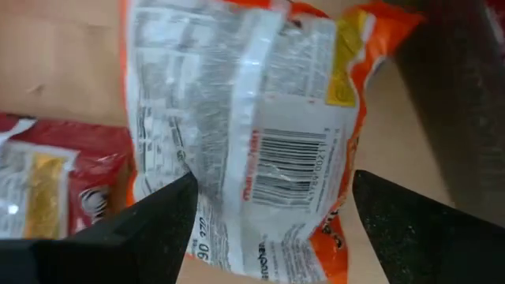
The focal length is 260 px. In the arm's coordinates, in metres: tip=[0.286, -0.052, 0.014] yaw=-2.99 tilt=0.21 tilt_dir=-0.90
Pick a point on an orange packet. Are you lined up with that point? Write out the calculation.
Orange packet: pixel (260, 135)
Going straight down, the gripper lands at: (277, 186)
Gap right in the picture ≈ -0.005 m
Gap up in the picture ≈ 0.025 m
Picture right, in the arm's axes = (cos(yaw), sin(yaw)) = (cos(-2.99), sin(-2.99)) = (-0.989, -0.151)
Picture up, in the arm's axes = (-sin(yaw), cos(yaw)) = (0.151, -0.989)
Move = gap right · picture right + gap up · picture up = -0.005 · (-0.989, -0.151) + 0.025 · (0.151, -0.989) = (0.009, -0.024) m
Goal = tip + move = (0.286, -0.052) + (0.009, -0.024) = (0.295, -0.076) m
Length of the move = √(0.009² + (-0.024)²) = 0.026 m
Lined up (within 0.02 m)? 0.026 ≥ 0.02, so no
